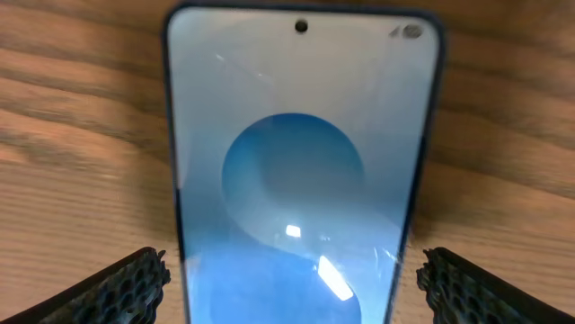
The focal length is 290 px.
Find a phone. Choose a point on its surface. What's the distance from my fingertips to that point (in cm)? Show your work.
Where the fingertips would meet: pixel (286, 265), depth ~ 9.5 cm
Phone: pixel (302, 84), depth ~ 8.1 cm
Ahead = object depth - fingertip depth = 8.1 - 9.5 = -1.4 cm
Right of the fingertips ~ 0.4 cm
Down from the fingertips ~ -5.5 cm
Distance = sqrt(ahead**2 + right**2 + down**2) = sqrt((-1.4)**2 + 0.4**2 + (-5.5)**2) = 5.7 cm
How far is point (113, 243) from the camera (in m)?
0.108
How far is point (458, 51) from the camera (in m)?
0.083
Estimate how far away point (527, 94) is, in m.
0.086
